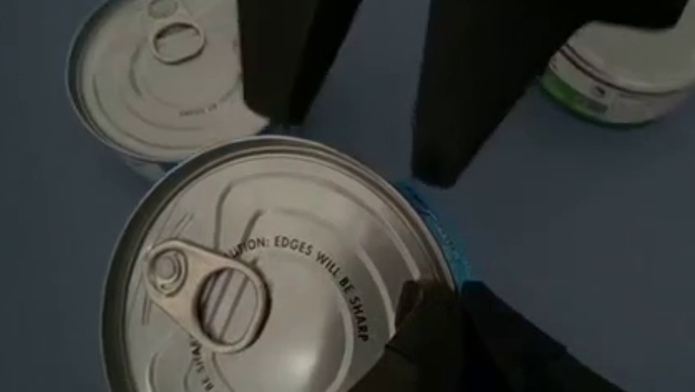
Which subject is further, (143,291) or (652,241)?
(652,241)

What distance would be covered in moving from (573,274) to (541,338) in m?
0.151

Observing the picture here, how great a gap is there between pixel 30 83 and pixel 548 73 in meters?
0.227

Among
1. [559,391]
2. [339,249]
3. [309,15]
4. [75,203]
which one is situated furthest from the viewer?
[75,203]

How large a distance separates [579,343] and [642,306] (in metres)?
0.032

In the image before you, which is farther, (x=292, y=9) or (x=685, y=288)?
(x=685, y=288)

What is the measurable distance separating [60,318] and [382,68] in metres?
0.166

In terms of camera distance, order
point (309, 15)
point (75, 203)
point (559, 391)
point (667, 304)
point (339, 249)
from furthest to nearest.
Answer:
point (75, 203) → point (667, 304) → point (339, 249) → point (309, 15) → point (559, 391)

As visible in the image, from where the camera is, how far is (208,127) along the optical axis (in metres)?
0.208

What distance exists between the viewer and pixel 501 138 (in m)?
0.236

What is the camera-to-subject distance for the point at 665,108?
0.220 m

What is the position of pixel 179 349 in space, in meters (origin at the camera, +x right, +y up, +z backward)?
(-0.037, -0.034, -0.123)

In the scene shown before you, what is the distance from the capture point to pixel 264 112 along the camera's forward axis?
9.5 cm

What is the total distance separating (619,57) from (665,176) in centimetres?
5.9

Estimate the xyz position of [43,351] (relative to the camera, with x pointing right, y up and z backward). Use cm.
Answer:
(-11.1, -5.8, -21.1)

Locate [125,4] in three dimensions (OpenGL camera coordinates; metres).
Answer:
(-0.087, 0.076, -0.229)

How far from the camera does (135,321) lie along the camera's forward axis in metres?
0.128

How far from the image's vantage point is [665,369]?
0.196 m

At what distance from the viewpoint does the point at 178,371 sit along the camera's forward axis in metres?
0.122

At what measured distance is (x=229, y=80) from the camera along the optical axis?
21.6 centimetres

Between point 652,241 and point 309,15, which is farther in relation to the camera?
point 652,241

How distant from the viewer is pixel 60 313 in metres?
0.216

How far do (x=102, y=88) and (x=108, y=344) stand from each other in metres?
0.119
